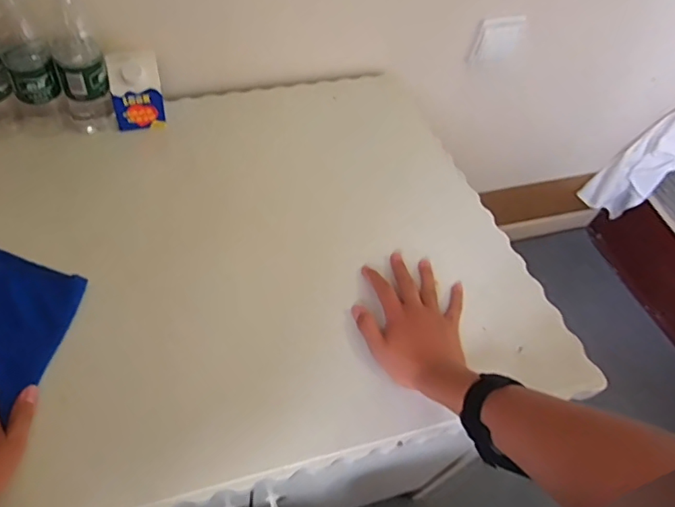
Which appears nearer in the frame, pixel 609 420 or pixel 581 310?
pixel 609 420

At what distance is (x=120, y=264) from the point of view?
60.8 cm

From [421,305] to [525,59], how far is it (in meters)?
0.86

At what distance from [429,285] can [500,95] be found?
81.5 centimetres

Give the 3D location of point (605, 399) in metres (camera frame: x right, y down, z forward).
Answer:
(0.615, 0.339, 1.311)

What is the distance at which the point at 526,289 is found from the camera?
2.224 ft

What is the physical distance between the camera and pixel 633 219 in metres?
1.45

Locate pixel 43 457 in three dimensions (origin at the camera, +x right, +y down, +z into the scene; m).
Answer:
(-0.274, 0.190, 0.445)

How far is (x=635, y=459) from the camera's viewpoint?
13.74 inches

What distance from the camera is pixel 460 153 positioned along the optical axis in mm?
1371

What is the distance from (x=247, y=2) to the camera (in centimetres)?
94.9

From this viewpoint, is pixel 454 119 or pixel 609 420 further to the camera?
pixel 454 119

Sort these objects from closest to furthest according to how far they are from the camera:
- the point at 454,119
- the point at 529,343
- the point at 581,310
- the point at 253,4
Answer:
the point at 529,343
the point at 253,4
the point at 454,119
the point at 581,310

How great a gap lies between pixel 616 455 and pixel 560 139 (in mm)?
1166

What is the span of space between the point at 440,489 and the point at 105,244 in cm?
83.7

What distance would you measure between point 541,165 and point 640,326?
49.6 centimetres

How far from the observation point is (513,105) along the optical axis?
1292mm

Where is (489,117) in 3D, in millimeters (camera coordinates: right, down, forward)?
(367, -340, 1320)

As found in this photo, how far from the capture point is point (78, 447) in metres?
0.47

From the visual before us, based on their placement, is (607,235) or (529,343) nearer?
(529,343)

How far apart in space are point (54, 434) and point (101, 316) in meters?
0.14

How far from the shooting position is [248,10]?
0.95 metres

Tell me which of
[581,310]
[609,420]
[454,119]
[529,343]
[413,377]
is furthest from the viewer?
[581,310]
